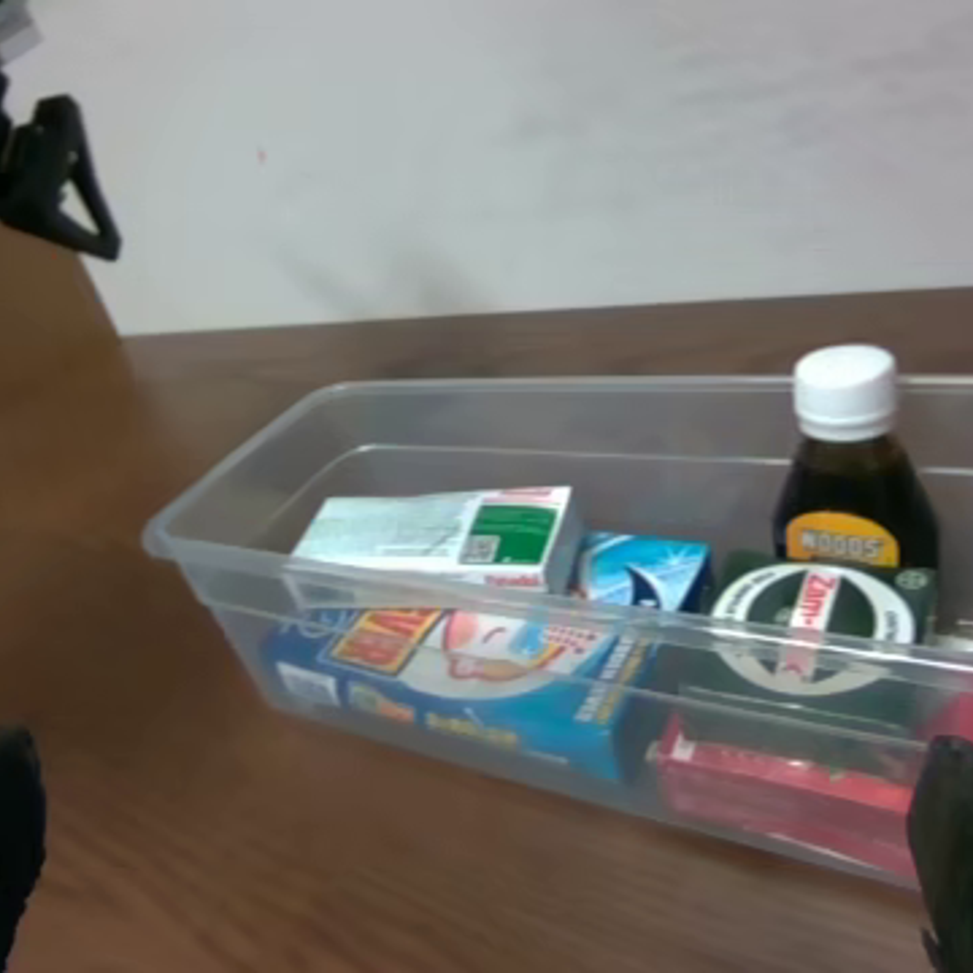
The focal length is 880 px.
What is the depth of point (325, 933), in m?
0.285
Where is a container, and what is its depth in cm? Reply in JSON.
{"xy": [666, 447], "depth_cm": 34.7}
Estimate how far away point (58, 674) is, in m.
0.463
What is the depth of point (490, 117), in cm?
65.3
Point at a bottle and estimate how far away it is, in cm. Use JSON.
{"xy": [852, 517], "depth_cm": 28.1}
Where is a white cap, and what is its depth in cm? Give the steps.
Position in the image: (847, 374)
Edge pixels: (845, 347), (845, 439)
Span in pixels = 439 - 347 = 92 px
Actual span: about 2.9 cm
Distance = focal length * actual span / span in pixels = 880 * 2.9 / 92 = 27.7 cm
